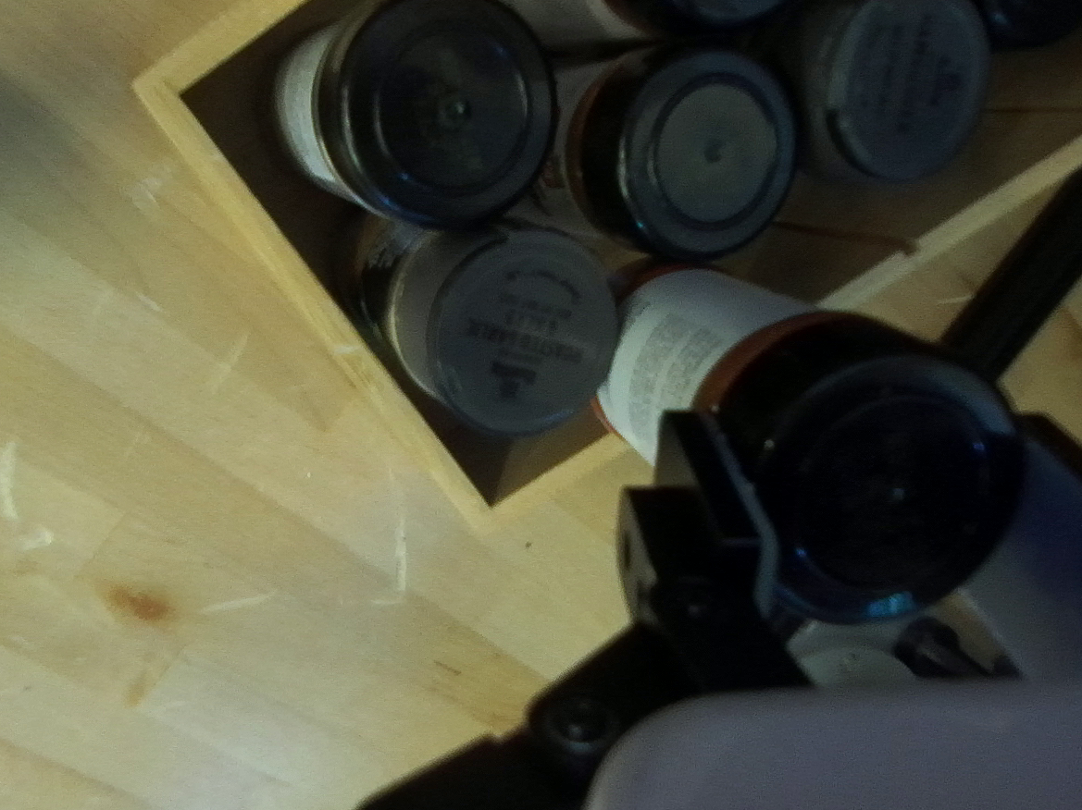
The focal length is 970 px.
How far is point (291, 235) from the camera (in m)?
0.261
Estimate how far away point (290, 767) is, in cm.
35.2
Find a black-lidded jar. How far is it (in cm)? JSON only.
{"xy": [669, 167], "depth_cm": 19.9}
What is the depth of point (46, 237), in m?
0.272
